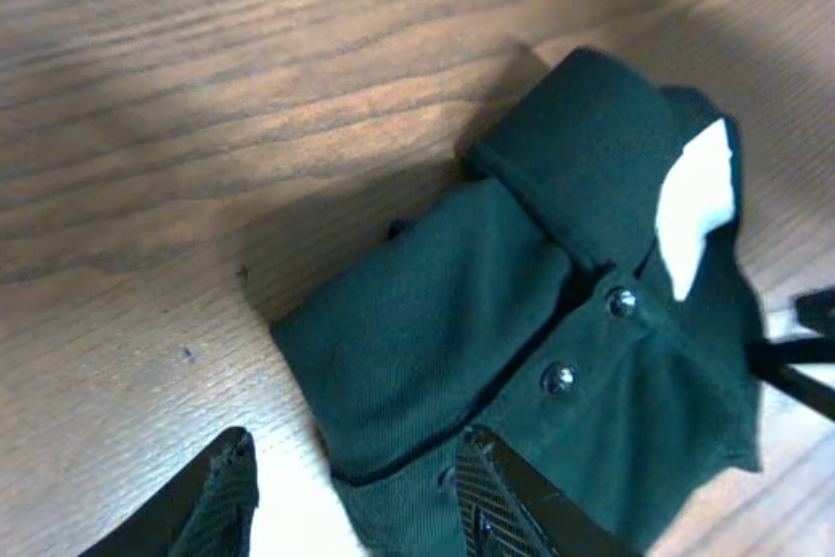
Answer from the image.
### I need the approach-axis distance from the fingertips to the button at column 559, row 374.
Approximately 2.8 in.

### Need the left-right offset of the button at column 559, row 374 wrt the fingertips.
2.7 in to the right, roughly.

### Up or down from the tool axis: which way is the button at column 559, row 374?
For pointing at the button at column 559, row 374, the required vertical shift in gripper coordinates is down.

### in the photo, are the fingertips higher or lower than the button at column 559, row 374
In the photo, the fingertips appear lower than the button at column 559, row 374.

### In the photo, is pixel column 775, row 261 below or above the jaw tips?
In the photo, pixel column 775, row 261 is above the jaw tips.

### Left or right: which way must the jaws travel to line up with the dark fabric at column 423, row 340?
Right for the dark fabric at column 423, row 340.

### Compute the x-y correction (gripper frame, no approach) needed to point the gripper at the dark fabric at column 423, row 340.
Shift 0.9 in to the right and 1.2 in down.

